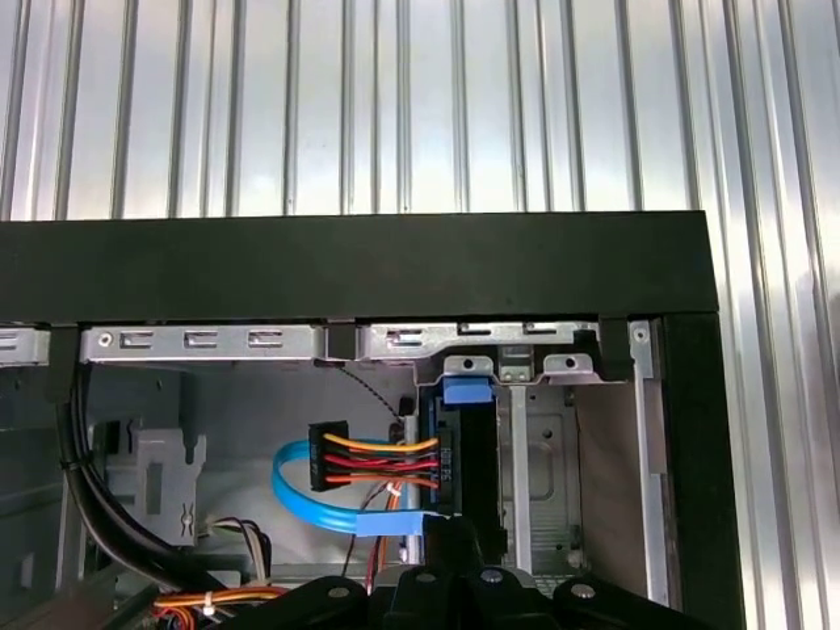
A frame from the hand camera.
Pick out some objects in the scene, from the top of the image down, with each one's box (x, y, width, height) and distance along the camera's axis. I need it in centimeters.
black cable bundle: [56, 368, 168, 223]; 20.8 cm
black power connector: [308, 421, 41, 71]; 18.8 cm
blue flat cable: [272, 440, 155, 97]; 17.9 cm
orange wire bundle: [154, 587, 133, 43]; 22.5 cm

